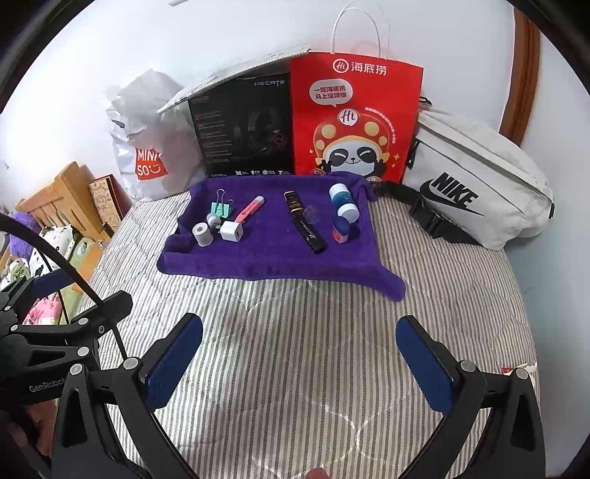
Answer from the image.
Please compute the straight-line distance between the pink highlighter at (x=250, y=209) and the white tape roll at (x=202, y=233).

0.101 m

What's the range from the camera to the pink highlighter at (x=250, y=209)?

0.406 m

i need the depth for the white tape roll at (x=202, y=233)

0.351 m

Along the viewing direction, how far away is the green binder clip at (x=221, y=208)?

0.404 m

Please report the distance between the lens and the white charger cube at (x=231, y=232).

0.355 m

